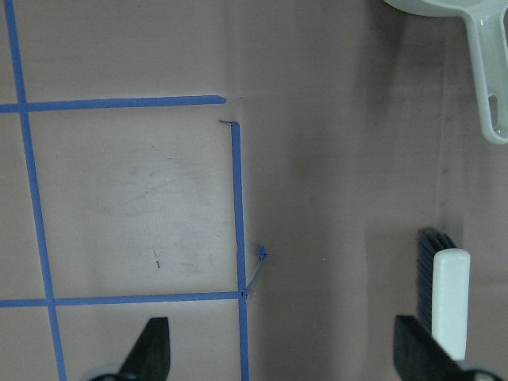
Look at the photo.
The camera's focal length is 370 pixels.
Prompt: lateral offset of the white dustpan @ [482, 15] from the gripper fingers in inches? Use signs: + is right.
Response: 7.9

Prompt: Relative to the claw's center line in the wrist camera, how far up or down is the white dustpan @ [482, 15] in inches? Positive means up.
Response: 8.0

